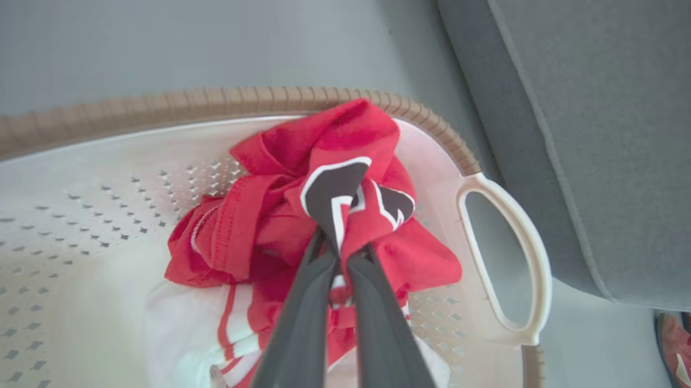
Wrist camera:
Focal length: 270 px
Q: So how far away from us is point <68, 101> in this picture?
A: 7.2 inches
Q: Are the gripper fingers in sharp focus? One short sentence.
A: No, the gripper fingers look blurry.
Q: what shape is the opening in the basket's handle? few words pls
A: elongated rounded oval
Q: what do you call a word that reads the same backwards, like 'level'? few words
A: a palindrome
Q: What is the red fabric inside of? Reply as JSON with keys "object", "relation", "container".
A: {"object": "red fabric", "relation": "in", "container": "white basket"}
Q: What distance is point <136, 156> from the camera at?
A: 4.1 inches
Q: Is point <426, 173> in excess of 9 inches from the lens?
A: no
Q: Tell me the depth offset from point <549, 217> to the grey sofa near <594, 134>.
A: -2.2 inches
